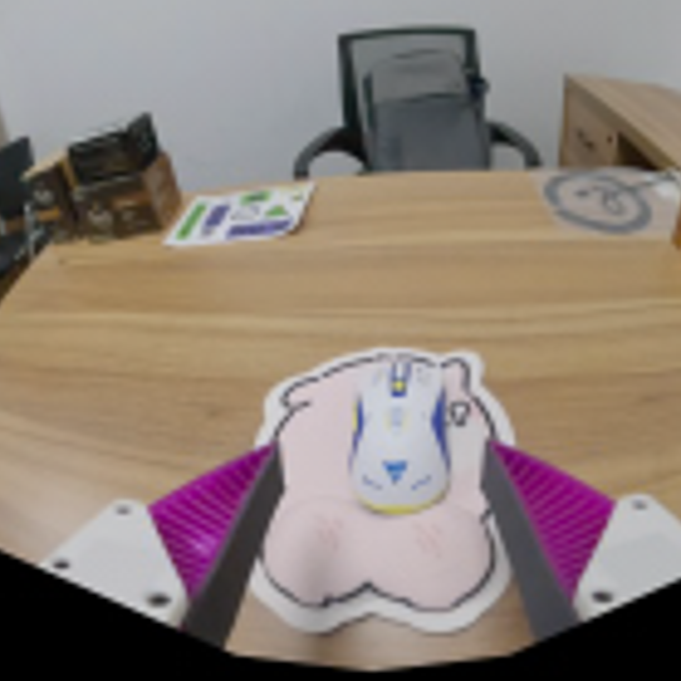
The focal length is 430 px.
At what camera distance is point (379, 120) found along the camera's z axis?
1020mm

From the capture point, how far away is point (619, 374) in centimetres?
30.3

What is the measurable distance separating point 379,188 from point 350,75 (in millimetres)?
750

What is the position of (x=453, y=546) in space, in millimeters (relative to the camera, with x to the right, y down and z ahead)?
(64, 125, 228)

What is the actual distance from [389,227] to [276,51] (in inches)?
50.16

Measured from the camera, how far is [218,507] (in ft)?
0.386

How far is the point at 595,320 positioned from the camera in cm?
34.9

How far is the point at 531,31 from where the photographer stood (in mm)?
1120

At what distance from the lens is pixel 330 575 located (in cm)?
23.0

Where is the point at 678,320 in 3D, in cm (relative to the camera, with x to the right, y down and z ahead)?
(32.9, -0.7, 32.3)

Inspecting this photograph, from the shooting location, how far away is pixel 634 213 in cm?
45.1

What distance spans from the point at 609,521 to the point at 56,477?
1.340 feet

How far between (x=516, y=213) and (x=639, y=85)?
106.8 cm

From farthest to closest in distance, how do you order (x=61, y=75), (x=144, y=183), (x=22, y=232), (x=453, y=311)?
(x=22, y=232), (x=61, y=75), (x=144, y=183), (x=453, y=311)

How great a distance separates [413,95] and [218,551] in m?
1.160

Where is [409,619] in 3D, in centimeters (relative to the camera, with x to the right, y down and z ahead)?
(3.6, 16.6, 20.9)

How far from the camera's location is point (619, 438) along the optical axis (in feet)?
0.872

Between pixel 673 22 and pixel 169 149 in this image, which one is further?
pixel 169 149

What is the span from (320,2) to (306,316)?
4.545ft

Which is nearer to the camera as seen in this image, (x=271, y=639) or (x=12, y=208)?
(x=271, y=639)

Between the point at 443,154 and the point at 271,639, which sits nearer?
the point at 271,639

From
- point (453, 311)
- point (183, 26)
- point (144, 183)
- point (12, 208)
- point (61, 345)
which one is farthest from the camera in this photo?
point (12, 208)

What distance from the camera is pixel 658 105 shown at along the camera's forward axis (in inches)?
30.80
